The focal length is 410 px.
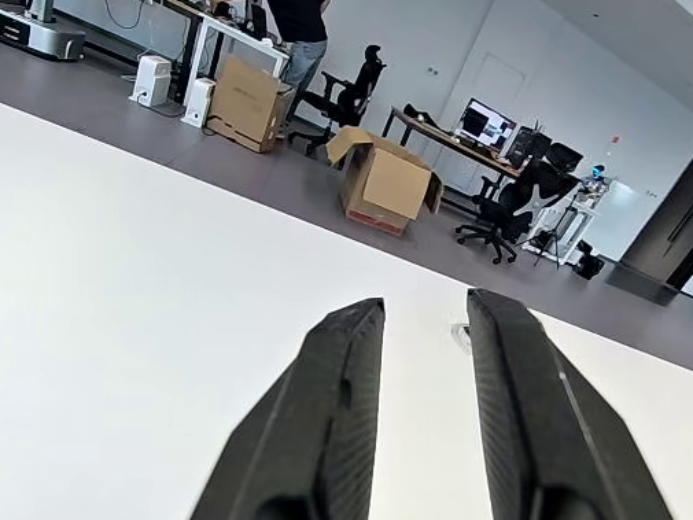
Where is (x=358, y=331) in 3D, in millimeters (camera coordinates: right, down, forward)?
(2, 13, 77)

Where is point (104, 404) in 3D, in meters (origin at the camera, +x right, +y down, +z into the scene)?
(-0.123, 0.074, 0.222)

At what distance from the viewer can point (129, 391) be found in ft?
0.770

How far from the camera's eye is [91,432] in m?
0.206

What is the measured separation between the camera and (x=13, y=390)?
211 millimetres

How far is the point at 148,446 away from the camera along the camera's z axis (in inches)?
8.25

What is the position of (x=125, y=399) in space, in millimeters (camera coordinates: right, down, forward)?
(-117, 75, 229)

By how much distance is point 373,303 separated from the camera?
3.55 inches

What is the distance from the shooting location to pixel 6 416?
197mm

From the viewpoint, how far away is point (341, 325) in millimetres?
79

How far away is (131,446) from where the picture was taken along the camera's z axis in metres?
0.206

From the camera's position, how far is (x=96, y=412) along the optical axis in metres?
0.216
